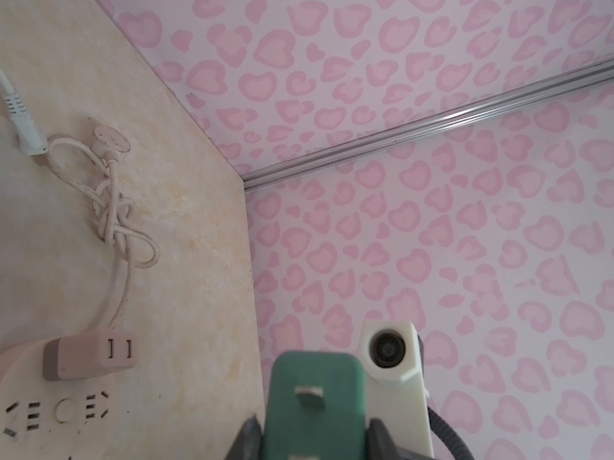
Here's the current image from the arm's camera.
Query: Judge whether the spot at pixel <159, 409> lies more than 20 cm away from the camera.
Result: yes
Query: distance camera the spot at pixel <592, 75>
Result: 73.9 cm
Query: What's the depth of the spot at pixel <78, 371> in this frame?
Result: 23.4 cm
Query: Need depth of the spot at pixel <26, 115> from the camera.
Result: 27.8 cm
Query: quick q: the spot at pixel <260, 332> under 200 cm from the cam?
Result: yes
